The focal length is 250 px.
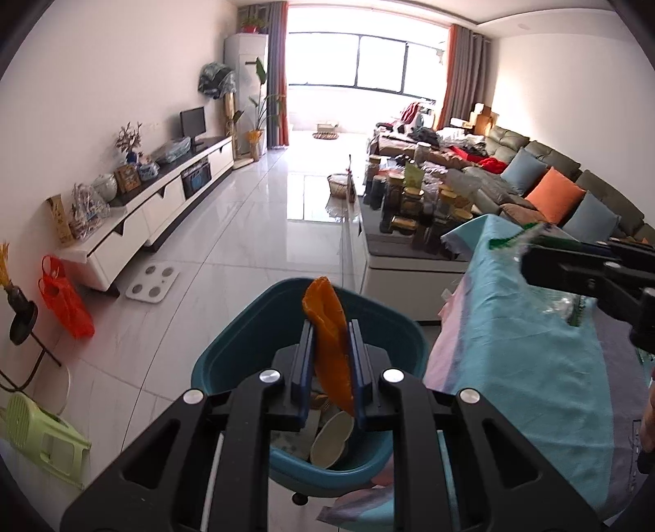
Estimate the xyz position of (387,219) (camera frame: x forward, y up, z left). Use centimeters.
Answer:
(101.8, 18.6, -23.7)

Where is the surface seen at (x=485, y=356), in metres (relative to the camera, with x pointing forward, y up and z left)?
(0.170, -0.076, -0.129)

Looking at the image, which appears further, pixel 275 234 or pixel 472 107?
pixel 472 107

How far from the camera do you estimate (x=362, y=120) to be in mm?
4286

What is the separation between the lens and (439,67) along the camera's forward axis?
348.3cm

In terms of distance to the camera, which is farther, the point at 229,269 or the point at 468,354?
the point at 229,269

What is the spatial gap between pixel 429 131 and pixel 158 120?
9.464 ft

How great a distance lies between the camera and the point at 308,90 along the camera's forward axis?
3.934 meters

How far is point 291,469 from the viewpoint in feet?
0.455

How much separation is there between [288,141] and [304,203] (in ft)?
6.393

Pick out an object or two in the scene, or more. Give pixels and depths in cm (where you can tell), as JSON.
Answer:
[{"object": "white scale", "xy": [152, 283], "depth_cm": 115.7}, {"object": "green stool", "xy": [41, 442]}, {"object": "orange bag", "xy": [66, 299]}, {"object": "teal bin", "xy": [221, 360], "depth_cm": 22.2}, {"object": "TV cabinet", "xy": [156, 213], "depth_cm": 133.4}, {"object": "teal cloth", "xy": [524, 368], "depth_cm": 15.5}]

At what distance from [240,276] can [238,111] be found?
2.313 m

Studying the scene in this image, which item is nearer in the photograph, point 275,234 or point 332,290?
point 332,290

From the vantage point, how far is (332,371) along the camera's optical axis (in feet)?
0.373

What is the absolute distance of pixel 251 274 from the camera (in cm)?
130.6

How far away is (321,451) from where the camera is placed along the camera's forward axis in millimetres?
252

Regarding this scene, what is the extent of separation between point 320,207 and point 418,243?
47.30 inches

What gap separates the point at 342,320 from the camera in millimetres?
123
